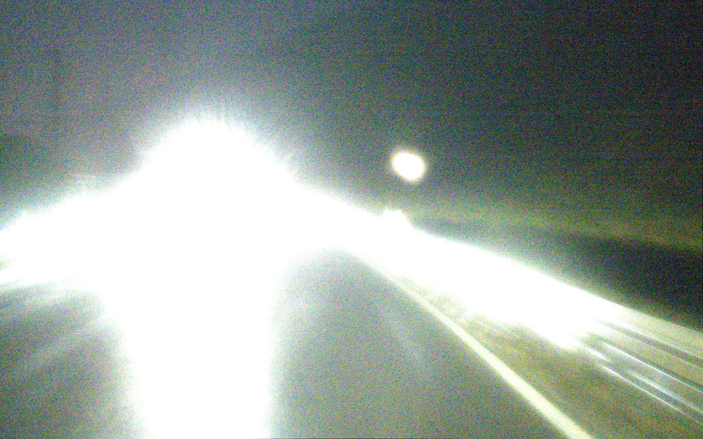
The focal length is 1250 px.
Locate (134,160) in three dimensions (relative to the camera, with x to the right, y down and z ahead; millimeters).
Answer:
(-9573, -2435, 56055)

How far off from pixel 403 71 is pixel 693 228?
2176cm

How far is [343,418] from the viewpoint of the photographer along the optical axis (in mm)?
8879

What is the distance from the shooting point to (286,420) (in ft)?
28.5

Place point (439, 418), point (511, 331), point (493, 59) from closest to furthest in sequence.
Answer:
point (439, 418)
point (511, 331)
point (493, 59)

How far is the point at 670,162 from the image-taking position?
26362mm

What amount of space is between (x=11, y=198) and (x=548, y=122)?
72.8 ft

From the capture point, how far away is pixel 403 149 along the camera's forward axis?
131 feet

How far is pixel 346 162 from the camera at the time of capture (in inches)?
1575

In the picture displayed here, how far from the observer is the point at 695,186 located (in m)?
22.0

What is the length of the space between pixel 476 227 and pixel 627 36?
21.7m

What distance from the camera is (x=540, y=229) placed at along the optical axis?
95.2 feet

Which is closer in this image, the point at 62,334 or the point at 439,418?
the point at 439,418

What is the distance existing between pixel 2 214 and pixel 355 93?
13.7 meters

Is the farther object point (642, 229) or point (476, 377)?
point (642, 229)

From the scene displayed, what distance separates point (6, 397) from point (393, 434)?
10.4ft

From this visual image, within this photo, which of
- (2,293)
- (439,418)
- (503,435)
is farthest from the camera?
(2,293)

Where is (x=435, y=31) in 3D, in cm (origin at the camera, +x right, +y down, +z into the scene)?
(273, -576, 3963)

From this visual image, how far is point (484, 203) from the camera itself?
40986 millimetres

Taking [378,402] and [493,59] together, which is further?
[493,59]

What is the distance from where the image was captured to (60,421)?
28.5ft

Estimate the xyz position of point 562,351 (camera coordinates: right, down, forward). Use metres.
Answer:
(1.96, 1.24, 11.52)

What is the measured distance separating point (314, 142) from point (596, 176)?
11.0 meters
